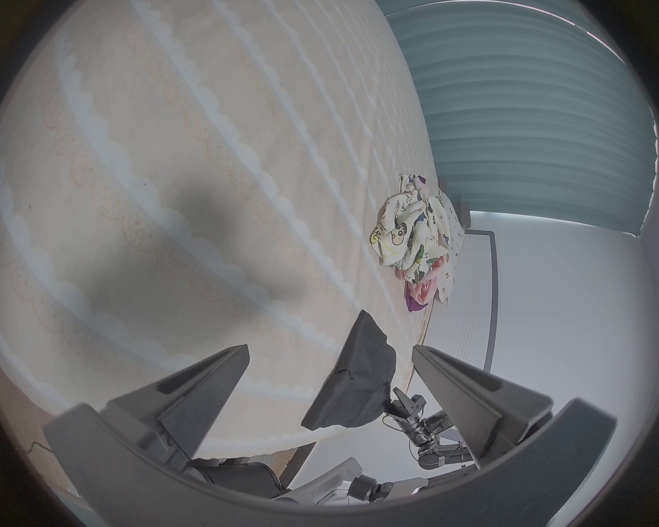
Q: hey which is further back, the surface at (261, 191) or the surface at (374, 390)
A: surface at (374, 390)
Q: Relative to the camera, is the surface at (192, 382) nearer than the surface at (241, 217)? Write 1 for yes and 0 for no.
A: 1
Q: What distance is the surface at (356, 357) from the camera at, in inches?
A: 10.7
